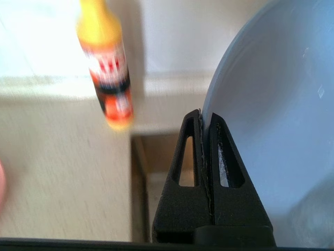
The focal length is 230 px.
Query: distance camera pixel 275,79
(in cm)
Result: Around 16cm
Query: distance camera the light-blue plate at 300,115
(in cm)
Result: Around 18cm
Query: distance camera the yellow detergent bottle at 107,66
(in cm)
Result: Around 33cm
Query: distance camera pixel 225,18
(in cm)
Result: Around 36cm
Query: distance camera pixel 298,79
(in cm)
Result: Around 16cm
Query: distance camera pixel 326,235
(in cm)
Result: Around 17cm
